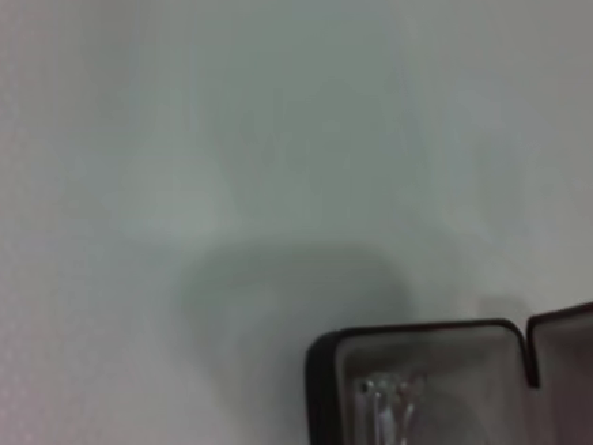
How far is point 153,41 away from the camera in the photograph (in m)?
0.210

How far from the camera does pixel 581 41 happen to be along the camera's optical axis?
27.1 cm

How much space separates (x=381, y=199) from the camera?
0.230 meters

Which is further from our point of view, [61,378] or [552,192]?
[552,192]

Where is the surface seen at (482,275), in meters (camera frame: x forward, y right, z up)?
(0.239, 0.054, -0.015)

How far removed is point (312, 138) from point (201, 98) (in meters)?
0.032

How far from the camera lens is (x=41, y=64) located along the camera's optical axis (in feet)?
0.648

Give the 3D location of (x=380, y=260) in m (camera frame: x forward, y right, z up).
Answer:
(0.227, 0.023, -0.010)

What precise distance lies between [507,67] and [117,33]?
121 mm

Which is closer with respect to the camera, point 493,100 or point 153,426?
point 153,426

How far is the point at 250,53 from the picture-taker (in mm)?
220

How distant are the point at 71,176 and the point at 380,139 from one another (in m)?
0.086

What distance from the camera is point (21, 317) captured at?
187 mm

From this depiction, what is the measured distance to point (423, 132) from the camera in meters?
0.239

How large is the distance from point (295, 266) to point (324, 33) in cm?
6.7

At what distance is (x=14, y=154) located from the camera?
19.2cm

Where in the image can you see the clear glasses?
(392, 442)
